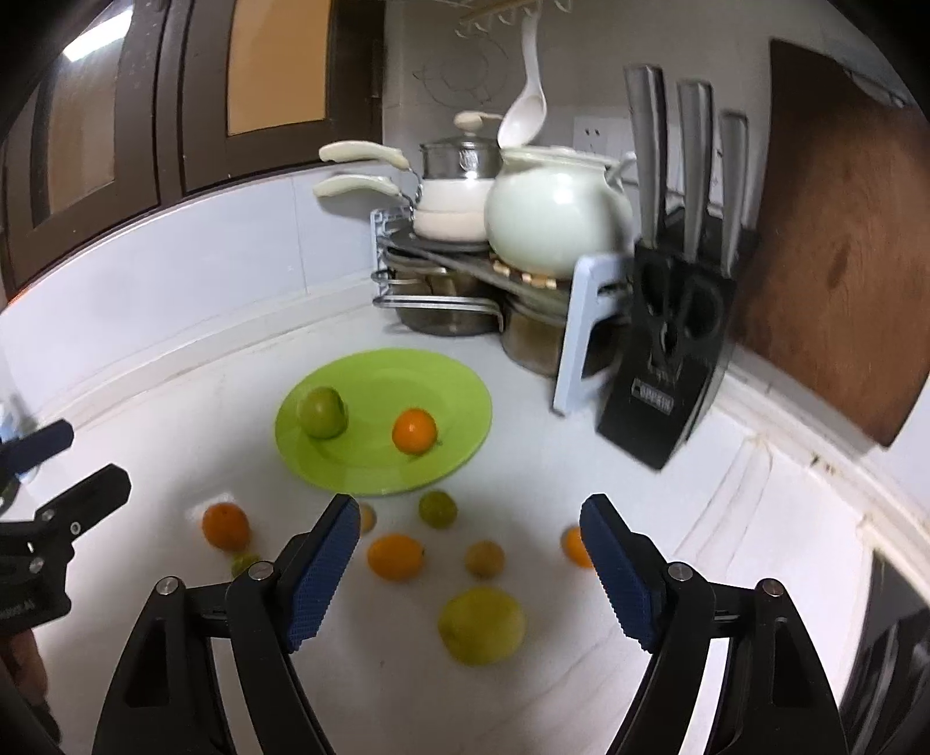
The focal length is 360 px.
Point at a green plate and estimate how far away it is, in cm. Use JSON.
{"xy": [459, 378], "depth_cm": 39.7}
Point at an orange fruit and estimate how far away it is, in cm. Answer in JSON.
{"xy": [395, 556], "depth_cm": 21.8}
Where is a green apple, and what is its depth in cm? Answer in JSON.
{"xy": [322, 411], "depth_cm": 30.9}
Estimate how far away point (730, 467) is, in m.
0.31
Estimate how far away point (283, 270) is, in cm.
48.5
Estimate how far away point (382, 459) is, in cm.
31.5
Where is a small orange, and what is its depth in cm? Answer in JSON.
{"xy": [414, 430], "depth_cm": 30.2}
